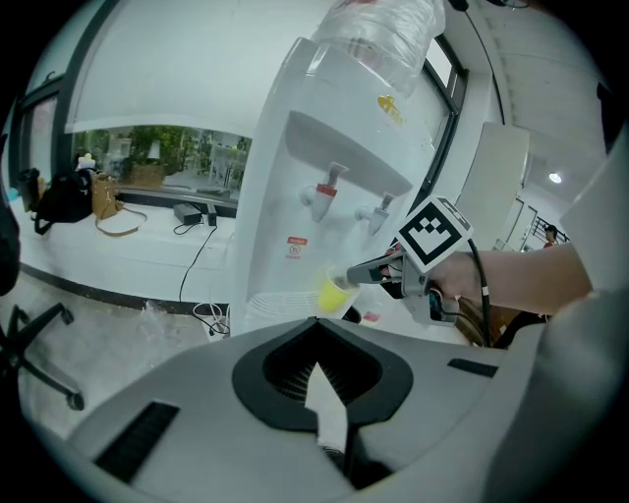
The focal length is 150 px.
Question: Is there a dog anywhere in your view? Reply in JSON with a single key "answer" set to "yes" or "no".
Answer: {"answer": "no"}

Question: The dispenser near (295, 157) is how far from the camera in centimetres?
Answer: The z-distance from the camera to the dispenser near (295, 157) is 17.2 centimeters.

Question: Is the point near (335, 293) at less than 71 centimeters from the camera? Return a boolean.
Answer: True

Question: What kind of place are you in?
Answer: I am indoors, in a room that looks like an office or workspace.

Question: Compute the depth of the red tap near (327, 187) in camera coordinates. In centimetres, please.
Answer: The depth of the red tap near (327, 187) is 16.5 centimeters.

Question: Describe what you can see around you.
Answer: A white water dispenser with two taps stands in front of me, and a hand-held gripper with a black-and-white square marker is holding a yellow cup near it. Behind, there are bags and a black power adapter on a white ledge beneath a window with a lowered blind. Part of a wheeled chair is visible on the left.

